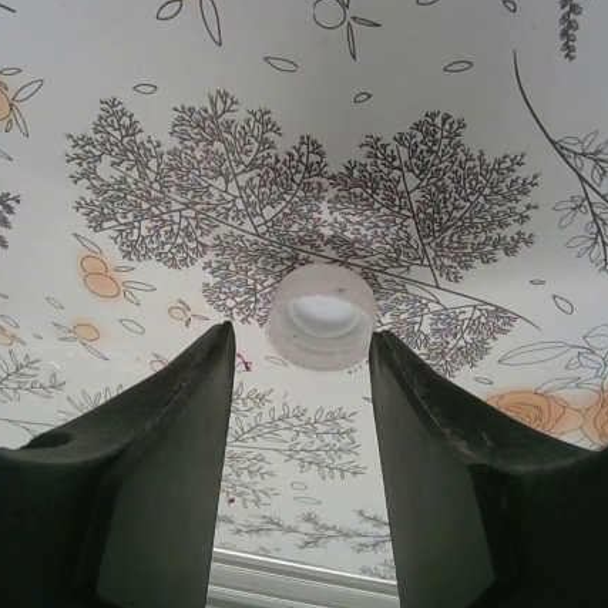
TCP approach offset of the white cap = 1 cm
